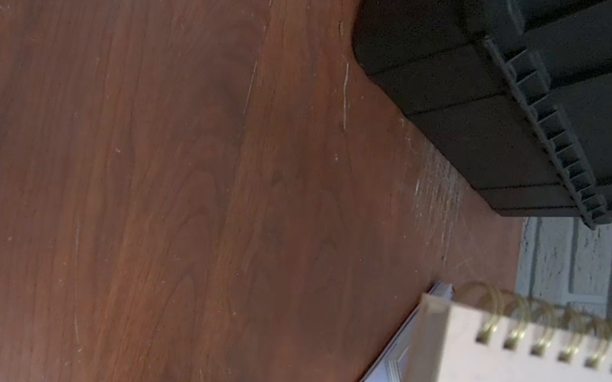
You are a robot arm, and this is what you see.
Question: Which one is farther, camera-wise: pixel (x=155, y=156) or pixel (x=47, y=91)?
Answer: pixel (x=155, y=156)

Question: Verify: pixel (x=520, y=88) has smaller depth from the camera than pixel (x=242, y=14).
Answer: No

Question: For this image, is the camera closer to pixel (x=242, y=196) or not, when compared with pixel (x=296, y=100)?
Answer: Yes

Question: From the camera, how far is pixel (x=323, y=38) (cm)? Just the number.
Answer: 34.5

